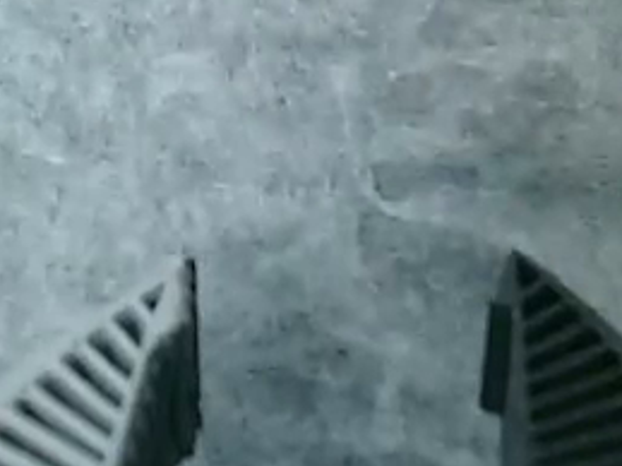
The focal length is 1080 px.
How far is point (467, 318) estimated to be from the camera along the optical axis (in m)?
0.180

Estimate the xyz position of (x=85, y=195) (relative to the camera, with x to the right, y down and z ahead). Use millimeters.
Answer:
(-37, -6, 179)

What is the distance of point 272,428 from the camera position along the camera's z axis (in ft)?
0.560

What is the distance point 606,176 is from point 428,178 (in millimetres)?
32

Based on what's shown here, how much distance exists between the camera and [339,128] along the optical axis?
0.188 metres

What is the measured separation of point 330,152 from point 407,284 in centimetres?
2.6

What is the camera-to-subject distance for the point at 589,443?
10.2cm

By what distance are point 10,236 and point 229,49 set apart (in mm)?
50

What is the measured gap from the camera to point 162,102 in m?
0.186

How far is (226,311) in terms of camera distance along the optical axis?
6.91 inches

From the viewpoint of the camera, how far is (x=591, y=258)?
186 millimetres

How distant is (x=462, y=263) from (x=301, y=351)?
0.103ft

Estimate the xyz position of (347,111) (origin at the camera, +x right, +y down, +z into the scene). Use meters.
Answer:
(0.006, -0.021, 0.189)

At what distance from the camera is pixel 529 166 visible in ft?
0.623

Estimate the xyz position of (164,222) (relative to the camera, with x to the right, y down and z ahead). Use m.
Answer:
(-0.024, -0.002, 0.179)

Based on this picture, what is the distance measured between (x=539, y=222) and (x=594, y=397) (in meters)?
0.081

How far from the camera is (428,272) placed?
18.1 centimetres
